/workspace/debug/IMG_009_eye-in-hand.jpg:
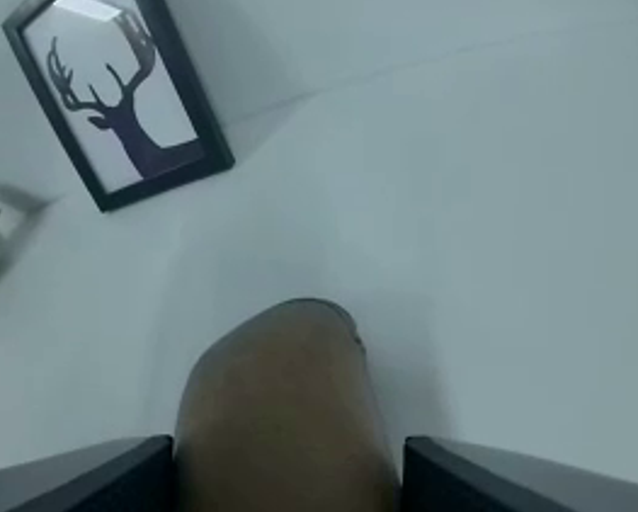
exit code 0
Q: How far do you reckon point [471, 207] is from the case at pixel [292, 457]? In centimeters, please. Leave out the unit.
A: 15.5
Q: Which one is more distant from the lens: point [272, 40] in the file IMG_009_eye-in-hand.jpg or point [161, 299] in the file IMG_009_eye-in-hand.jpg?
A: point [272, 40] in the file IMG_009_eye-in-hand.jpg
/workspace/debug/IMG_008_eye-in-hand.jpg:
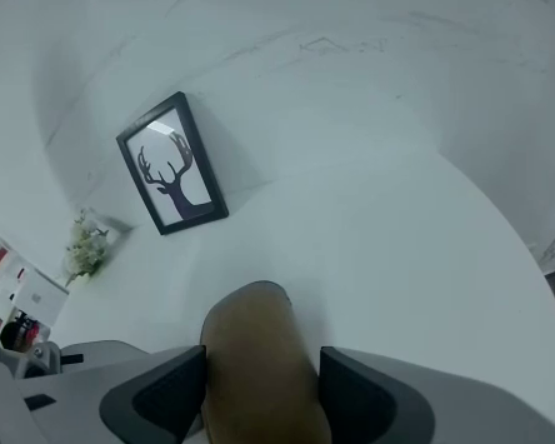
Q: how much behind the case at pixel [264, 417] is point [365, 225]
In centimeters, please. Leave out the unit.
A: 15.2
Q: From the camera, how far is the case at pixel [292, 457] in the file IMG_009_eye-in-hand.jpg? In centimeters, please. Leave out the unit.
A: 7.9
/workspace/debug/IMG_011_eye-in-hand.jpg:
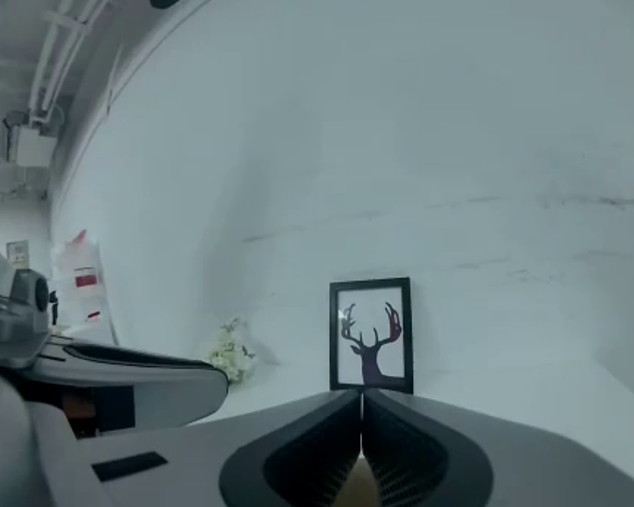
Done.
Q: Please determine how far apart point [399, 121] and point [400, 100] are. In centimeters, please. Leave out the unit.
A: 4.7
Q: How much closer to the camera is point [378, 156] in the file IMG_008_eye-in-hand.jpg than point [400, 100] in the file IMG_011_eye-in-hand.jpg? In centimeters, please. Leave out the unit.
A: 7.8
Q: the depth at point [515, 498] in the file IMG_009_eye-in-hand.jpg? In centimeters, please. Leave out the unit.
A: 5.6
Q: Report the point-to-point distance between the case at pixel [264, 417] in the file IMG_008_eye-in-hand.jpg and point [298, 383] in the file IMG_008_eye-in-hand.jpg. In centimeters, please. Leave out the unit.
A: 2.3
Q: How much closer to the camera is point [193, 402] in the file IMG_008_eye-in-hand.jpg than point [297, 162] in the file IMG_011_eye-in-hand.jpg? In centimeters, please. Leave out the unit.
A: 40.8
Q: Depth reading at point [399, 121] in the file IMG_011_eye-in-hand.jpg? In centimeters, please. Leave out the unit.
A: 37.5
